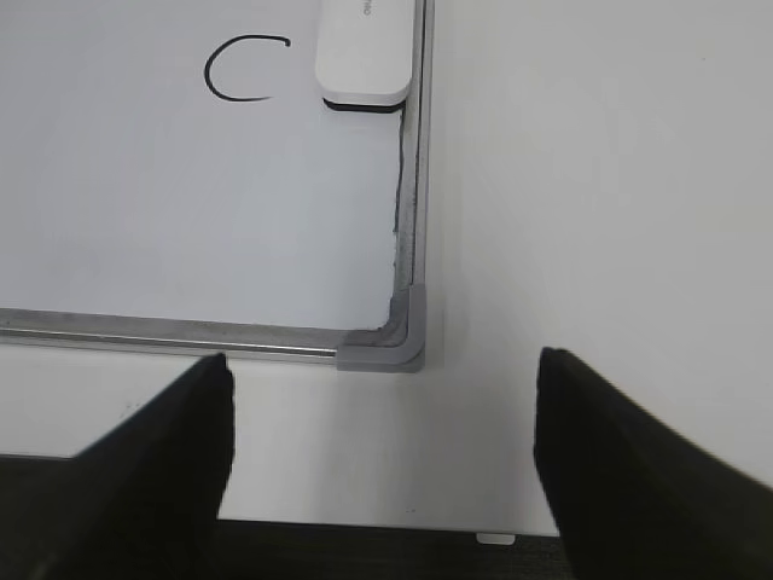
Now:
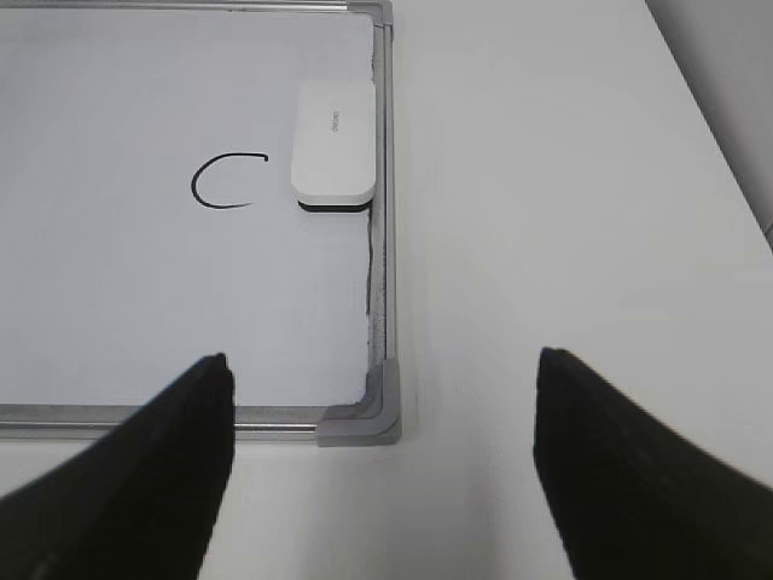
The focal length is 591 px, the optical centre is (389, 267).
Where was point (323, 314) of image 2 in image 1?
[346, 229]
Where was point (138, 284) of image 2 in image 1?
[150, 185]
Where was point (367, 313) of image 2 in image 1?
[395, 231]
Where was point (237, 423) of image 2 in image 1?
[254, 344]
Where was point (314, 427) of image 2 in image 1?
[334, 352]
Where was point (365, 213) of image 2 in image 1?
[397, 115]
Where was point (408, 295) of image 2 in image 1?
[440, 211]
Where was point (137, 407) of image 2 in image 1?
[151, 320]
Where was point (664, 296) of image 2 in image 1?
[724, 225]
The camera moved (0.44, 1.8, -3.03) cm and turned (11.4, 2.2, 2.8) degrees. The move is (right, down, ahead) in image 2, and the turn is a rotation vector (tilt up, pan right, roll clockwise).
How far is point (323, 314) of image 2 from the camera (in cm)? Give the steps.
In image 1: (346, 229)
Lens distortion: small
With the camera's turn undone = (346, 229) rotated by (-11.4, -2.2, -2.8) degrees = (324, 350)
Shift in y = 350 − 314 = 36 px
Pixels from centre = 350 − 267 = 83 px
Depth = (focal length × move down − pixels from centre × move ahead) / shift = (591 × 1.8 − 83 × (-3.03)) / 36 = (1063.8 − (-251.49)) / 36 = 1315.29 / 36 = 36.5 cm
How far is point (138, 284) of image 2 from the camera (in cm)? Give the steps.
In image 1: (150, 185)
Lens distortion: small
With the camera's turn undone = (150, 185) rotated by (-11.4, -2.2, -2.8) degrees = (124, 315)
Shift in y = 315 − 284 = 31 px
Pixels from centre = 315 − 267 = 48 px
Depth = (focal length × move down − pixels from centre × move ahead) / shift = (591 × 1.8 − 48 × (-3.03)) / 31 = (1063.8 − (-145.44)) / 31 = 1209.24 / 31 = 39.0 cm
